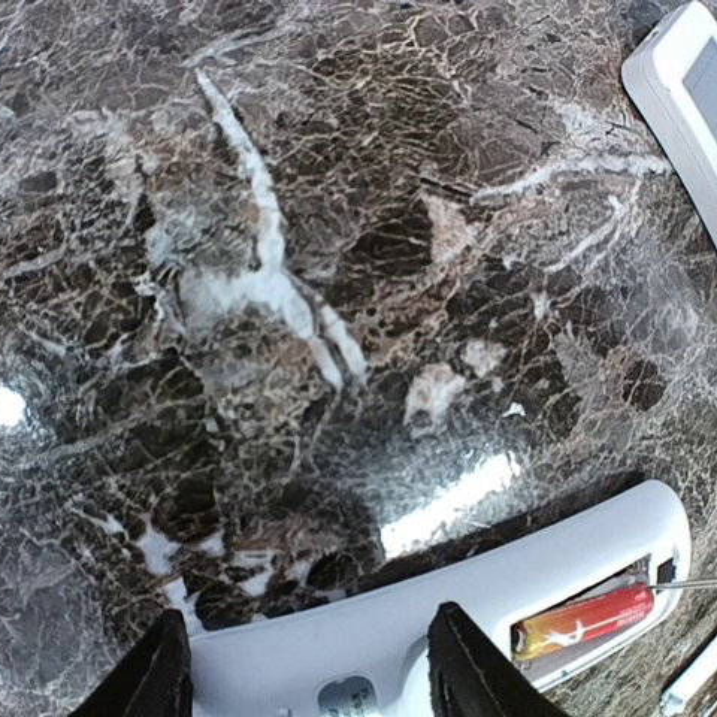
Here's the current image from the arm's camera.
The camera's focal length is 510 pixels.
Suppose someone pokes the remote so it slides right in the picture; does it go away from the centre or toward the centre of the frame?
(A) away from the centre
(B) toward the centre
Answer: A
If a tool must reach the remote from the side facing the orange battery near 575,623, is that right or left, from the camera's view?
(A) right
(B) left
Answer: B
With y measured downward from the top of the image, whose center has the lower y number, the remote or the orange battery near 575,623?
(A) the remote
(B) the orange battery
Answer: A
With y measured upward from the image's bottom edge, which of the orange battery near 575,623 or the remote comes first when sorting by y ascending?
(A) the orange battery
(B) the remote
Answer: A
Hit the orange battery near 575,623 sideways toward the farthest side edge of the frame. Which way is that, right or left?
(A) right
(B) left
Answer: B
